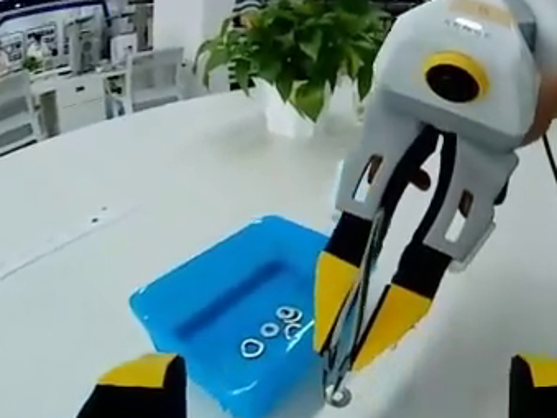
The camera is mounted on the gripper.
What's the depth of the tweezers at (345, 336) in this frame? Tell me briefly. -> About 15.7 cm.
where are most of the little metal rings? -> in the blue tray
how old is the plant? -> can't tell that from the photo
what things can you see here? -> a blue tray, metal rings, tweezers, a potted plant, a robot gripper, a white table and chairs
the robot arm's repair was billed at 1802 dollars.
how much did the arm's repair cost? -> the repair cost 1802 dollars.
